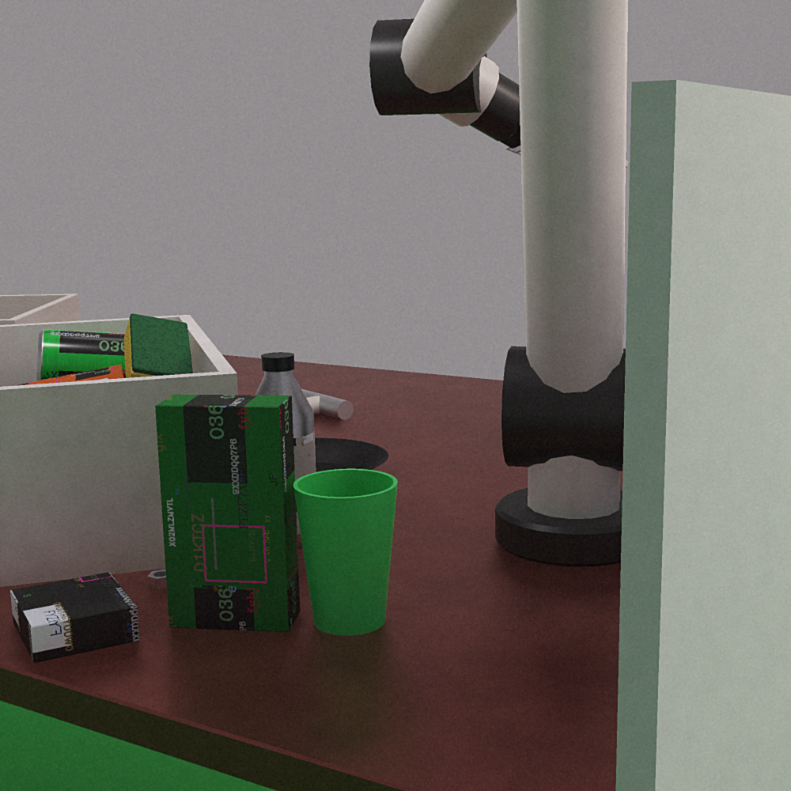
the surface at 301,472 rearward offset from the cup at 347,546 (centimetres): 20.1
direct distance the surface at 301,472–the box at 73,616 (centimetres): 26.9
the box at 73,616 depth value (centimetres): 83.7
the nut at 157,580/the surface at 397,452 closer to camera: nut at 157,580
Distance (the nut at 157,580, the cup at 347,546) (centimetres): 20.7
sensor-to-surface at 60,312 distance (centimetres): 152.6
